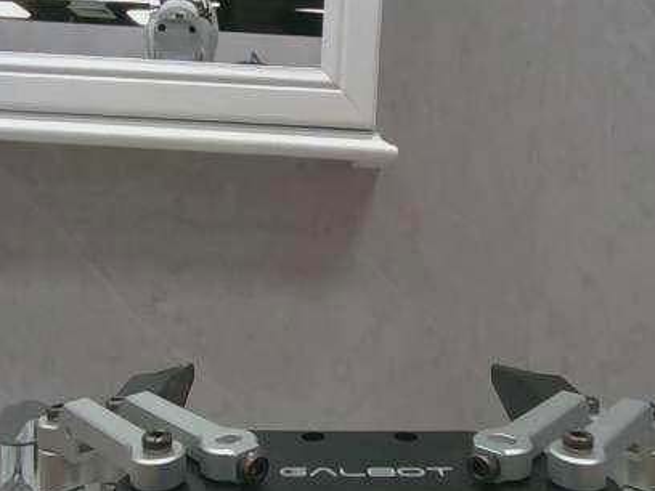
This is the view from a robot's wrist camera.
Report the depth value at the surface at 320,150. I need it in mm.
501
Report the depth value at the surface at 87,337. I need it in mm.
620
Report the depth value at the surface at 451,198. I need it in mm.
626
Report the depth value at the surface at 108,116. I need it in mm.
498
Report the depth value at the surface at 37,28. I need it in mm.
519
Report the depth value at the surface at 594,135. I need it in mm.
628
